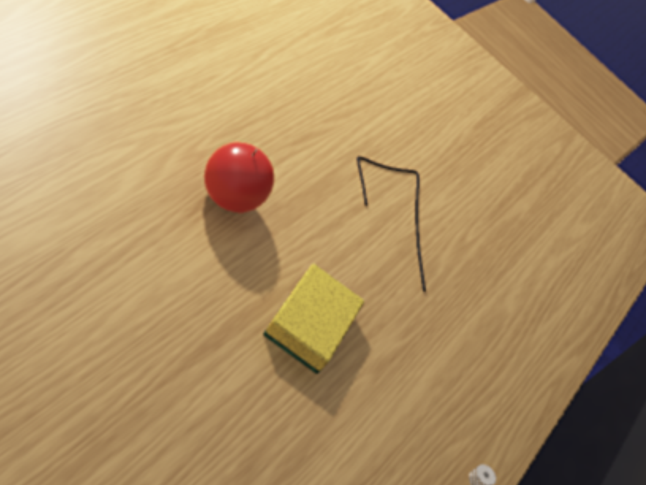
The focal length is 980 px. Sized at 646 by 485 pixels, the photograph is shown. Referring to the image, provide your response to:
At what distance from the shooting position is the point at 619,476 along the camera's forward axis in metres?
1.105

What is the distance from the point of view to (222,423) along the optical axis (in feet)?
2.889

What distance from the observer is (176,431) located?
852 millimetres

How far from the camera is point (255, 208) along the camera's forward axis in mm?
1044

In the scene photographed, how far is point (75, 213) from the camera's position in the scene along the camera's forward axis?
955mm

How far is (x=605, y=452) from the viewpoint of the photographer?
1.238 m

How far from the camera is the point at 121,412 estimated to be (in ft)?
2.749

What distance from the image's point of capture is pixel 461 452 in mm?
998

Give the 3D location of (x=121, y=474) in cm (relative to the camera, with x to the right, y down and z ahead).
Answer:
(-16.8, 19.2, 80.1)

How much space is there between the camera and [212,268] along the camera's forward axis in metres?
0.995
